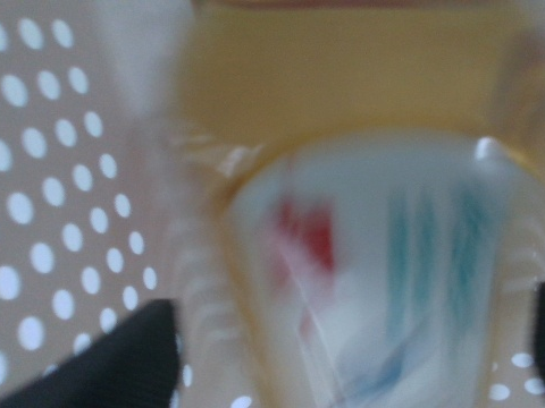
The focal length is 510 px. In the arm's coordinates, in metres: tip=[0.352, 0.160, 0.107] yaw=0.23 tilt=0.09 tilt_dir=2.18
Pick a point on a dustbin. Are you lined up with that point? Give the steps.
Dustbin: at (38, 170)
Going straight down, the gripper lands at: (351, 174)
Error right in the picture ~ -0.108 m
Error up in the picture ~ 0.025 m
Picture right, in the arm's axes = (cos(yaw), sin(yaw)) = (cos(0.23), sin(0.23)) = (0.974, 0.228)
Picture up, in the arm's axes = (-sin(yaw), cos(yaw)) = (-0.228, 0.974)
Move = error right * picture right + error up * picture up = -0.108 * (0.974, 0.228) + 0.025 * (-0.228, 0.974) = (-0.111, 0.000) m
Goal = tip + move = (0.352, 0.160) + (-0.111, 0.000) = (0.241, 0.160) m
Length of the move = sqrt((-0.111)**2 + 0.000**2) = 0.111 m
Lined up (within 0.02 m)? 0.111 >= 0.02, so no
